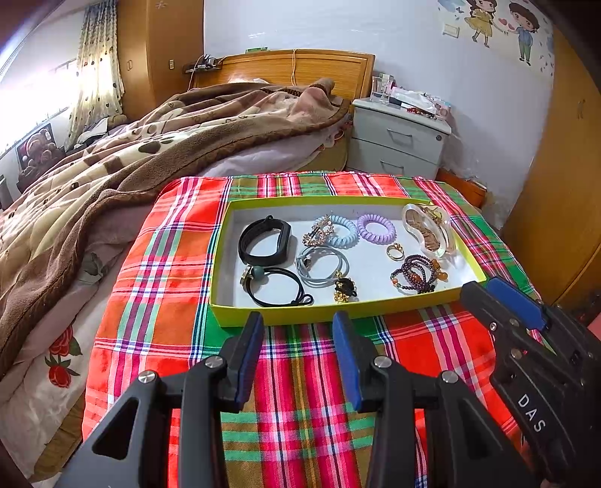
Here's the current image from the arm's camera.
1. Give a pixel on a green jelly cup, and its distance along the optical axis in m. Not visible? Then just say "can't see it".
can't see it
